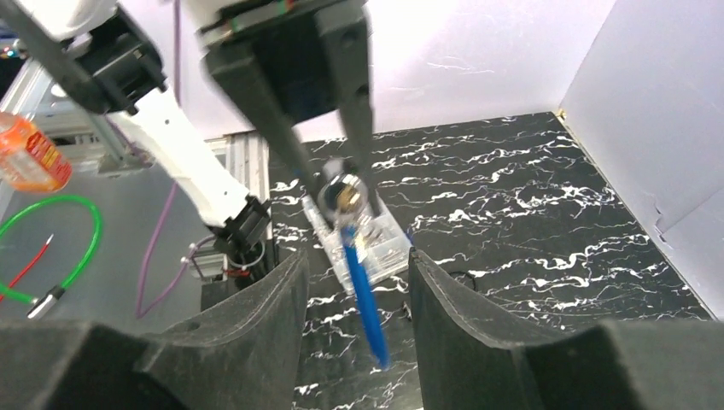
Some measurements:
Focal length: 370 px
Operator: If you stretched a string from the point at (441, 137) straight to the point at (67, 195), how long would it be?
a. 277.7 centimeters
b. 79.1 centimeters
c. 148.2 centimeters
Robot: b.
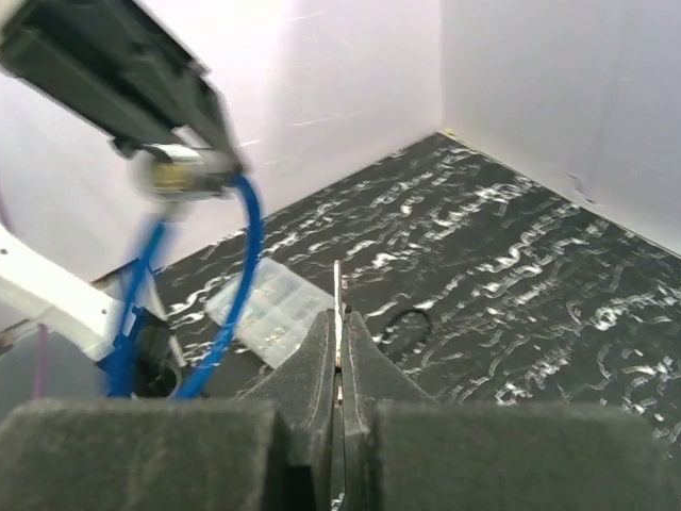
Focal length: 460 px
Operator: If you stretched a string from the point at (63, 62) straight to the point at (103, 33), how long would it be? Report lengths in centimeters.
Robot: 2.4 centimeters.
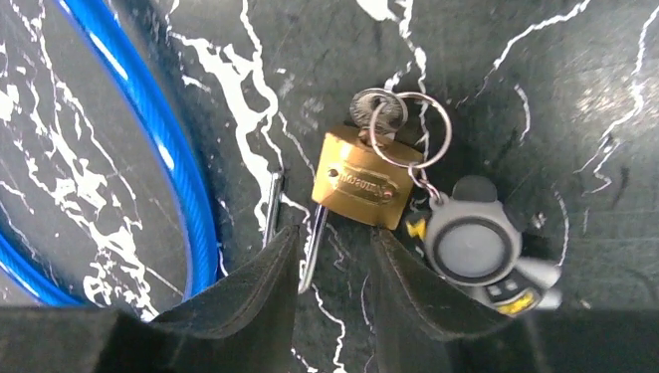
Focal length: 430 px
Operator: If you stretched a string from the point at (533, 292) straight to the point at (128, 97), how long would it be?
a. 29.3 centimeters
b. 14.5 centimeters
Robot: b.
